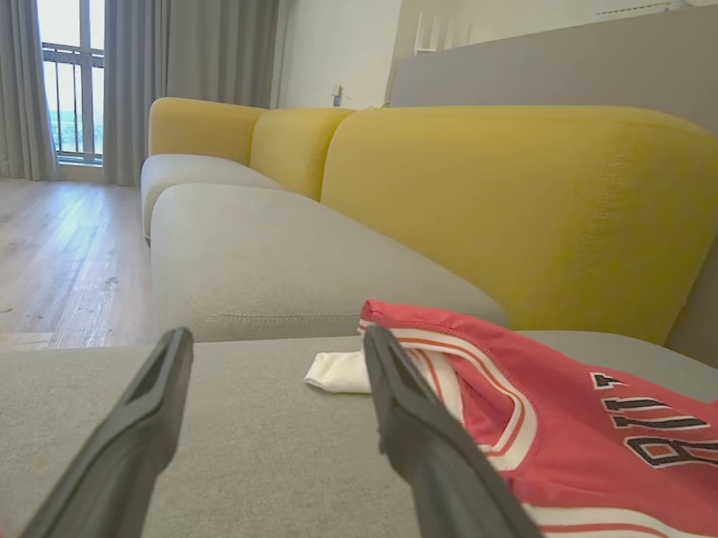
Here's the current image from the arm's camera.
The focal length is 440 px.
| measured depth of the point at (3, 177) | 9.1 ft |
| the point at (60, 262) camera range | 4.8 ft |
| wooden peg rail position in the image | no wooden peg rail in this image |
| the garment located at (608, 449) distance to camera | 1.0 ft |
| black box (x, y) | no black box in this image |
